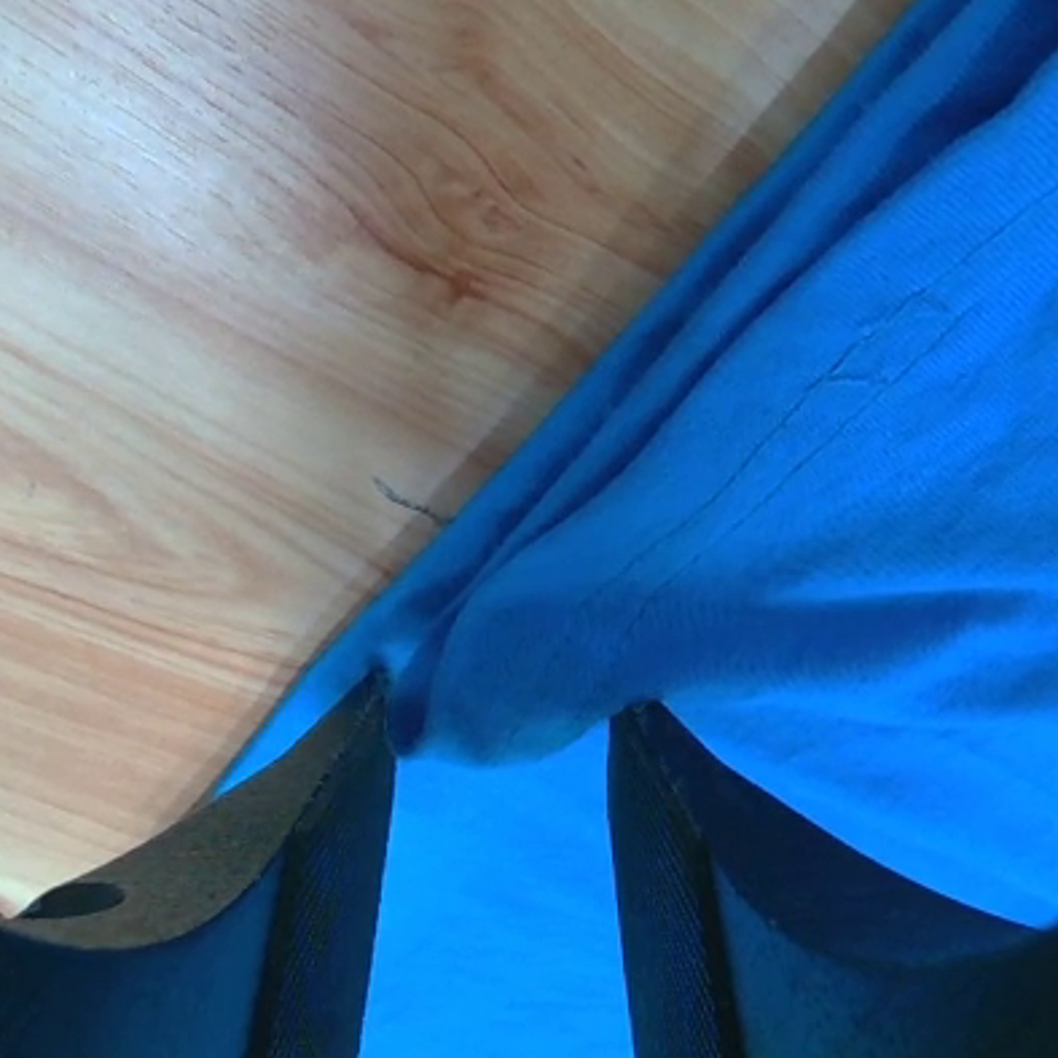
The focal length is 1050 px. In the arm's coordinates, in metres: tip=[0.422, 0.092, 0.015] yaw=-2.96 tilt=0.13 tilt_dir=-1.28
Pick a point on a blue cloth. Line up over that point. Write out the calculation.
Blue cloth: at (951, 492)
Where the gripper would land: (498, 696)
Gap right in the picture: about 0.055 m
Gap up in the picture: about 0.037 m
Picture right, in the arm's axes = (cos(yaw), sin(yaw)) = (cos(-2.96), sin(-2.96)) = (-0.984, -0.181)
Picture up, in the arm's axes = (-sin(yaw), cos(yaw)) = (0.181, -0.984)
Move = gap right * picture right + gap up * picture up = 0.055 * (-0.984, -0.181) + 0.037 * (0.181, -0.984) = (-0.047, -0.046) m
Goal = tip + move = (0.422, 0.092) + (-0.047, -0.046) = (0.375, 0.046) m
Distance to move = sqrt((-0.047)^2 + (-0.046)^2) = 0.066 m
Lined up before moving (within 0.02 m)? 0.066 >= 0.02, so no
